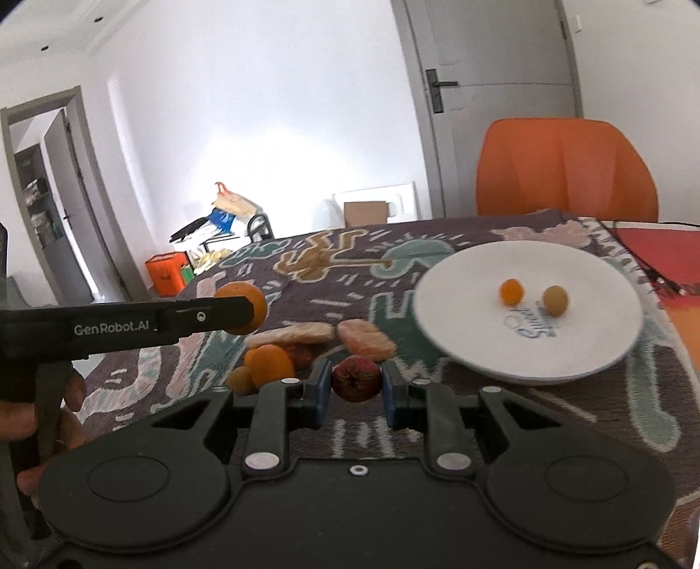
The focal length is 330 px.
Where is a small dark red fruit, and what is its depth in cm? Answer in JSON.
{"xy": [357, 379], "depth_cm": 11.8}
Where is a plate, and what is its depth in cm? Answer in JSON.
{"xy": [460, 315], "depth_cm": 28.5}
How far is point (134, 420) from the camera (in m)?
0.251
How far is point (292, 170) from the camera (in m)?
1.815
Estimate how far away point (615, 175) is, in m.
0.561
